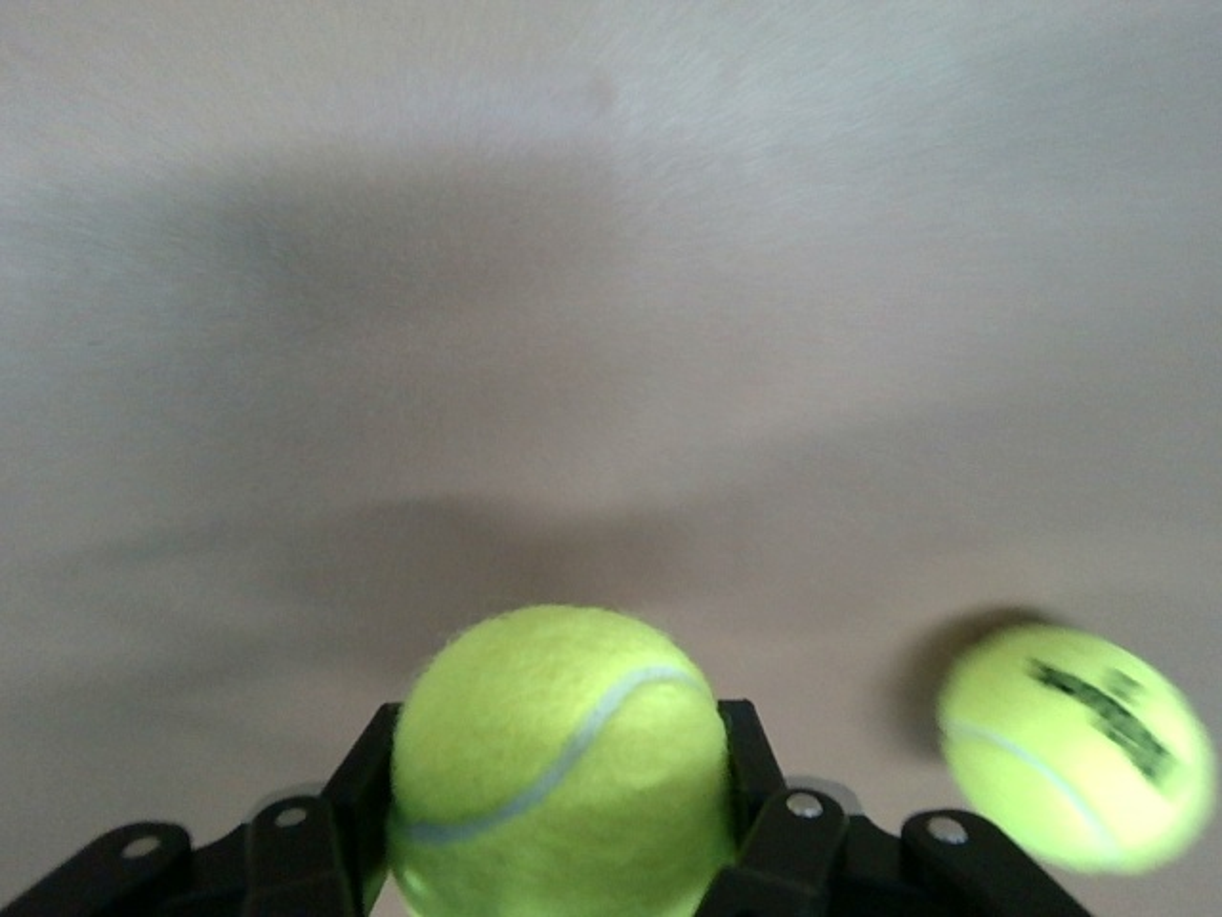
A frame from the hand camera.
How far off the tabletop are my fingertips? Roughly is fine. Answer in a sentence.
The tips are 71 mm up.

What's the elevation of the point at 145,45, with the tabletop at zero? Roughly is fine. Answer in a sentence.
It's 0 mm up.

